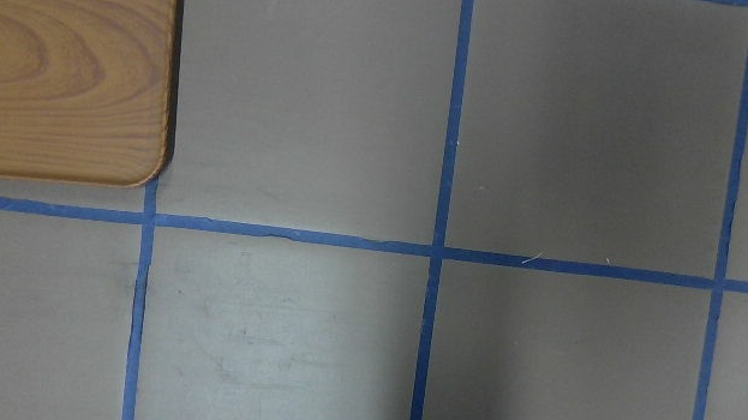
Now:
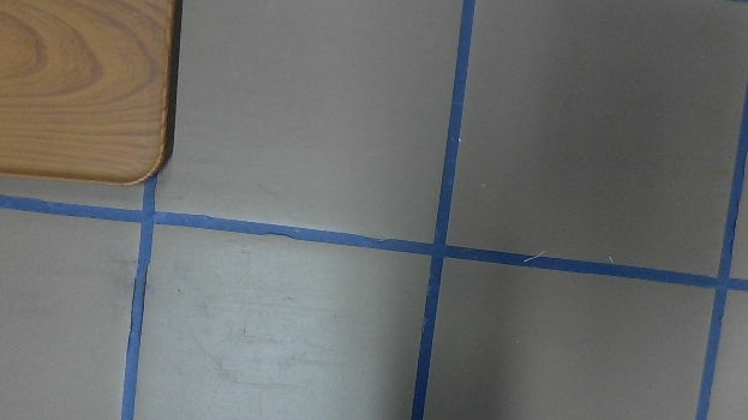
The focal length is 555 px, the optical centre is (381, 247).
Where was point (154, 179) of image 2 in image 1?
[155, 181]
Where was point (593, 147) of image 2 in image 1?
[590, 149]
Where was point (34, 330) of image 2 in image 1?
[35, 331]
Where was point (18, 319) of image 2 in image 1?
[19, 321]
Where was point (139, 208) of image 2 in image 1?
[141, 210]
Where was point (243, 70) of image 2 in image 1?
[243, 73]
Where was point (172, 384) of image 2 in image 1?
[172, 385]
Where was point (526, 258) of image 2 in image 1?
[524, 260]
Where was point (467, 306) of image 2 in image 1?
[466, 307]
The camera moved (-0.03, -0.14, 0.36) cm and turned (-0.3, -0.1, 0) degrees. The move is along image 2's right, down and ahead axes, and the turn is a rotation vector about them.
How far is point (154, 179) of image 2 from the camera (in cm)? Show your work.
In image 1: (155, 181)
Lens distortion: small
With the camera's turn undone = (155, 181) rotated by (0.3, 0.1, 0) degrees = (156, 178)
Shift in x = 156 − 154 = 2 px, too small to triangulate
Estimated depth ≈ 45.6 cm
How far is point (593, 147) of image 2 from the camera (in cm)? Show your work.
In image 1: (590, 149)
Lens distortion: small
With the camera's turn undone = (590, 149) rotated by (0.3, 0.1, 0) degrees = (591, 146)
Shift in x = 591 − 593 = -2 px, too small to triangulate
Estimated depth ≈ 46.0 cm
